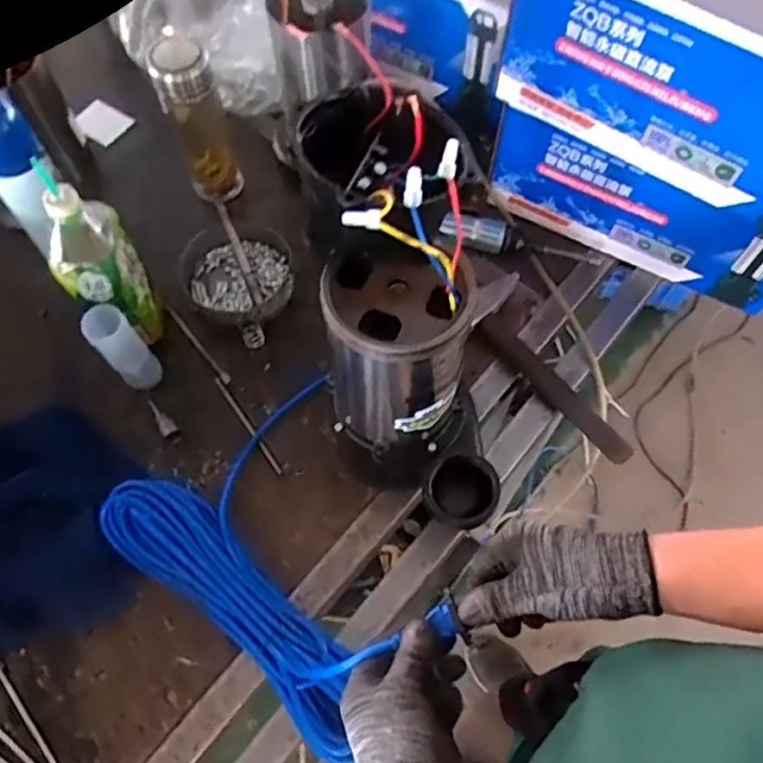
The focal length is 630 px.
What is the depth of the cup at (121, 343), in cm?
71.3
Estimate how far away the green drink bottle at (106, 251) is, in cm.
69.2
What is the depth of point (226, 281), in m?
0.792
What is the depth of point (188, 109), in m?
0.761
